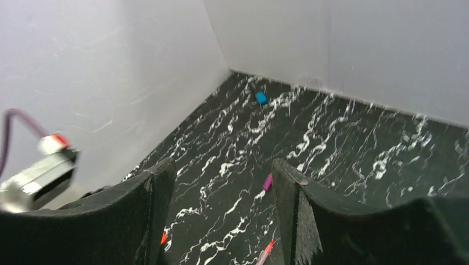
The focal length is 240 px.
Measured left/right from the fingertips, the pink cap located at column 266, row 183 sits 8.1 cm to the right.
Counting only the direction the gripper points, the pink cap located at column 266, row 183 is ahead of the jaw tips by 18.2 cm.
